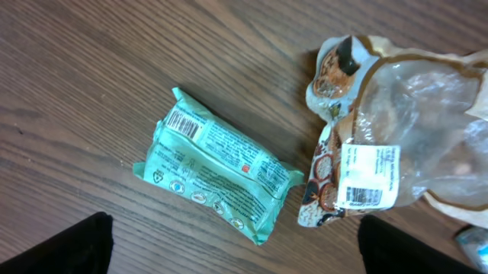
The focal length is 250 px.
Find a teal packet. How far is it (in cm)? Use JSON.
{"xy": [207, 164], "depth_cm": 19.6}
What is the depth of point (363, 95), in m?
0.170
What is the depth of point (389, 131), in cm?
17.5
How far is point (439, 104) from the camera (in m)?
0.176
